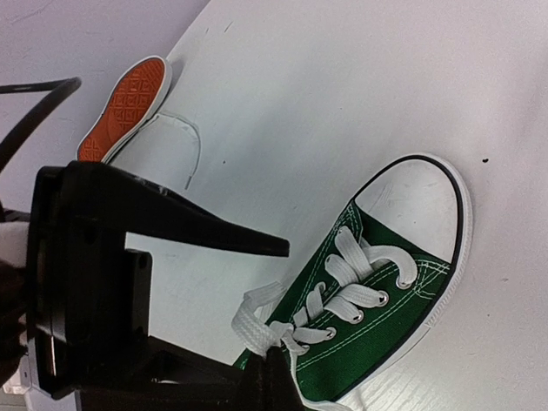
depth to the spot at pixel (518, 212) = 15.4 cm
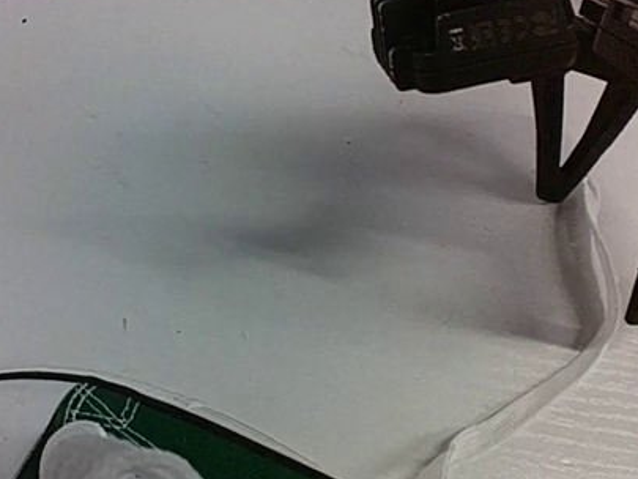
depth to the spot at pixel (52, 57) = 34.0 cm
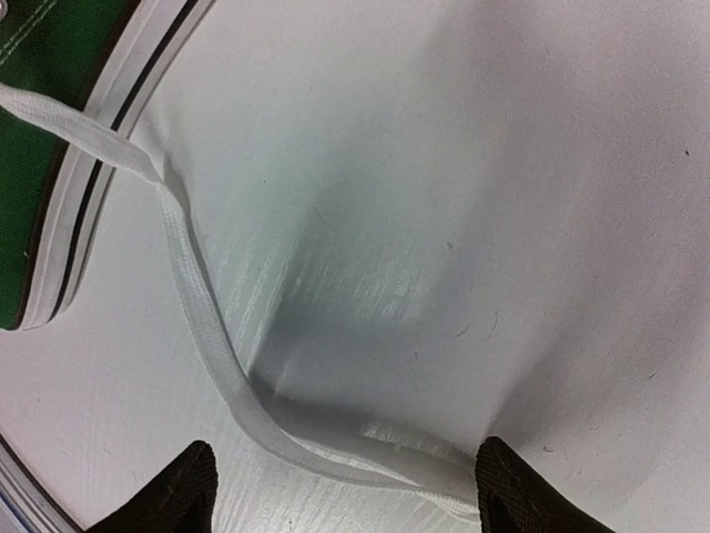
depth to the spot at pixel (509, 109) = 8.5 cm
